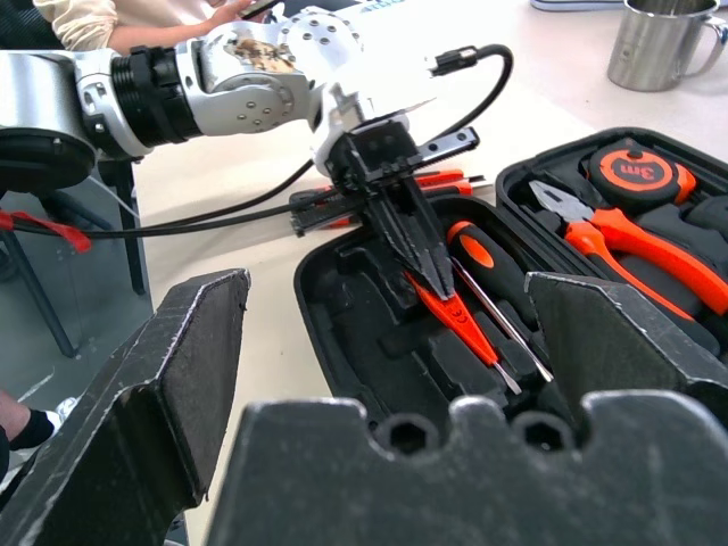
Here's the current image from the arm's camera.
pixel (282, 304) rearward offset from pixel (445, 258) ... 4.1 centimetres
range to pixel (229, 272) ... 9.2 centimetres
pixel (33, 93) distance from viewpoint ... 25.8 centimetres
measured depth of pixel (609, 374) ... 7.3 centimetres
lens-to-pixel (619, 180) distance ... 30.5 centimetres
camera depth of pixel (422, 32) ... 60.5 centimetres
